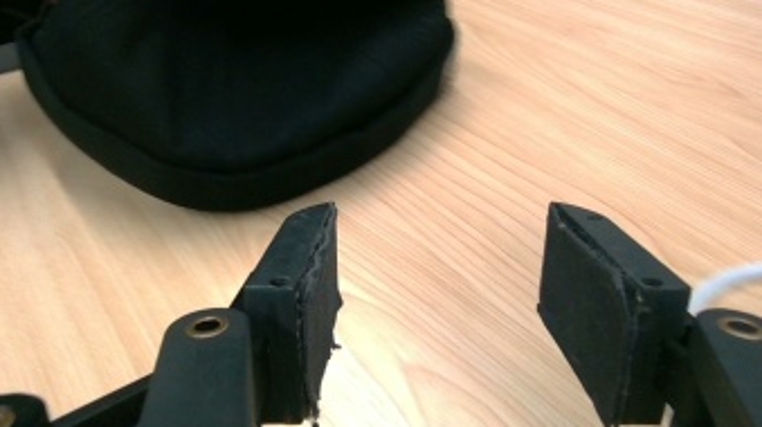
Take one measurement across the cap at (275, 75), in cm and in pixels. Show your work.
Real size ≈ 23.6 cm
Edge pixels: (25, 75), (443, 75)
Size in pixels = 443 - 25 = 418 px
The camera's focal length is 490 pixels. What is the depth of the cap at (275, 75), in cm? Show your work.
Depth = focal length * real size / size in pixels = 490 * 23.6 / 418 = 27.7 cm
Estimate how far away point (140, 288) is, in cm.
21.6
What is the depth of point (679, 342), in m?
0.07
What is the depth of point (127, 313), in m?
0.21
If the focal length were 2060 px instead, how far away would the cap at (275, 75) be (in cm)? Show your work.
Depth = focal length * real size / size in pixels = 2060 * 23.6 / 418 = 116.3 cm
